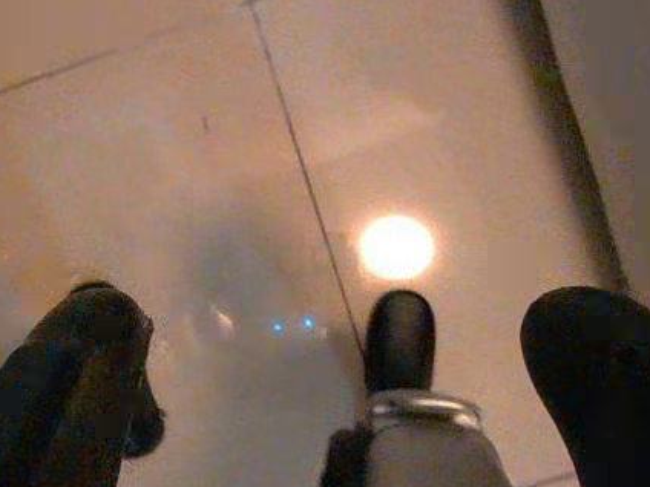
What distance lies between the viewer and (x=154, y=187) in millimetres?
638

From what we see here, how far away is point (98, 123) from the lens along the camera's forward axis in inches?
25.07

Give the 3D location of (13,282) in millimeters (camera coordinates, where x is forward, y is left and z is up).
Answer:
(641, 331, -42)

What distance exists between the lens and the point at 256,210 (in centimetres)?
63.5

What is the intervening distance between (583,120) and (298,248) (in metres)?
0.288

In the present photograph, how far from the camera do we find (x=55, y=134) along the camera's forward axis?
25.19 inches

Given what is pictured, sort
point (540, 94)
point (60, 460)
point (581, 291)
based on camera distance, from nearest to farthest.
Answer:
point (60, 460), point (581, 291), point (540, 94)

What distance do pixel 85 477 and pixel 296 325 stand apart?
56.6 cm

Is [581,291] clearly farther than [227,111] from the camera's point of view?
No

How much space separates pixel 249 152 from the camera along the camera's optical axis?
0.634 metres

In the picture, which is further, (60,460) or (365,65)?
(365,65)

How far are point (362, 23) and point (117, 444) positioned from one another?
59.8 cm

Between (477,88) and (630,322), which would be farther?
(477,88)

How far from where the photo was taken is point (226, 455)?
64.2cm

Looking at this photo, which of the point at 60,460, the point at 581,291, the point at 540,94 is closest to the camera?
the point at 60,460

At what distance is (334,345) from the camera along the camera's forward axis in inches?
25.13

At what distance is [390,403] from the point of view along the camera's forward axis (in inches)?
13.30

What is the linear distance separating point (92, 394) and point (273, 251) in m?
0.560

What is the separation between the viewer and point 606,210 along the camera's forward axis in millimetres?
592

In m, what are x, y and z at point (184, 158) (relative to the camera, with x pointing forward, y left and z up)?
(0.636, 0.144, 0.087)

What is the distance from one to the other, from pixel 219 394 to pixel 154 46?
36.4 cm

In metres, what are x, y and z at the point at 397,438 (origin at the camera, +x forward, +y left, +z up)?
(0.282, -0.033, -0.089)
